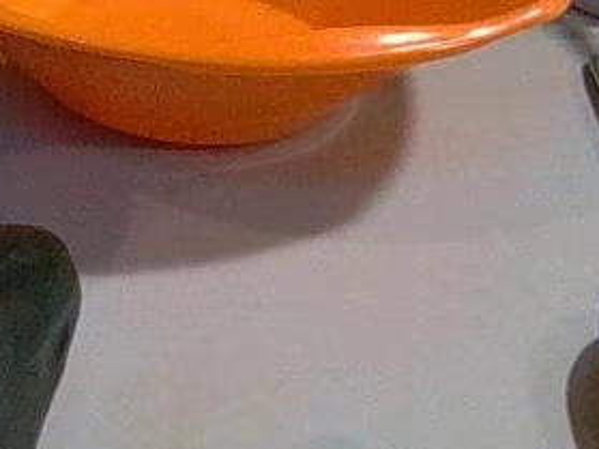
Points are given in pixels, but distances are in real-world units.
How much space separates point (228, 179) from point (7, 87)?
0.07m

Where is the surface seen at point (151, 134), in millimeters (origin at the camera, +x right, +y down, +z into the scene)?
(-37, -22, 216)

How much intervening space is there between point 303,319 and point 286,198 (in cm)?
4.1

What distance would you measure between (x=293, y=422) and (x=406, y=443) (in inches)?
0.81

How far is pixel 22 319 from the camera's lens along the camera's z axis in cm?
8.6

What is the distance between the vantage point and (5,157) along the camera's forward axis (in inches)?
8.29

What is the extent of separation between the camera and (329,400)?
162 mm

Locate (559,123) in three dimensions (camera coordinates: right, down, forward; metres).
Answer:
(0.074, -0.029, 0.251)

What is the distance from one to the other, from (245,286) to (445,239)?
50 mm

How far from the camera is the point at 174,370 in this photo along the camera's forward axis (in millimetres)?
164

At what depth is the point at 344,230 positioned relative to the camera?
0.20 m

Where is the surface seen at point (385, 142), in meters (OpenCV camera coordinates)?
(0.023, -0.022, 0.234)

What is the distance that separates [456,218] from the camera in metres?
0.21

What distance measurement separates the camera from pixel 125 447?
0.15 meters

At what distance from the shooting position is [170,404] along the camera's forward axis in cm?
15.7

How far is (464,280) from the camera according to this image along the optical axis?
0.19 m

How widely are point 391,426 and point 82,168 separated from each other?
0.10 metres
